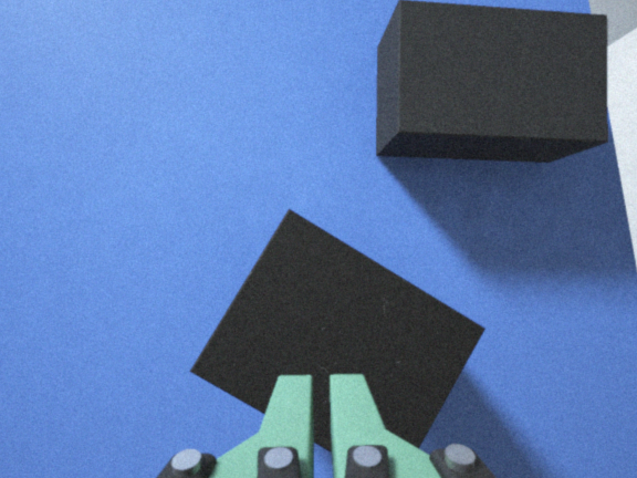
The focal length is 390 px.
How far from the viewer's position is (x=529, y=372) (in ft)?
0.84

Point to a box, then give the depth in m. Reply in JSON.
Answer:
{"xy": [337, 331], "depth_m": 0.151}

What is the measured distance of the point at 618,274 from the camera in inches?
10.38

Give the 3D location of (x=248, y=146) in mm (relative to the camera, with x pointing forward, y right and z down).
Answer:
(244, -44, -58)

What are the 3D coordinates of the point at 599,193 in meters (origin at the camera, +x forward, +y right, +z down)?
(0.265, 0.191, -0.031)

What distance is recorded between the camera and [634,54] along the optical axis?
54.5 cm

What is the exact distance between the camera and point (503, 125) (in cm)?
20.8

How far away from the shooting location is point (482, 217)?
0.26m

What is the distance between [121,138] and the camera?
237 millimetres

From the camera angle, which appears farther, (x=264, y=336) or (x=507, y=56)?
(x=507, y=56)

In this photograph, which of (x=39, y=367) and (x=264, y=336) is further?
(x=39, y=367)

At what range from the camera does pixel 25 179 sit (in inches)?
9.08

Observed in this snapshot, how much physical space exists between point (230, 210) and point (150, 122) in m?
0.07

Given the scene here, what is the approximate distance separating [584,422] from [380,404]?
0.19m

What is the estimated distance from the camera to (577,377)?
0.847 ft

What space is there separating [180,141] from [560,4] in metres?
0.27

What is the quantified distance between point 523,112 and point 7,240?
11.98 inches
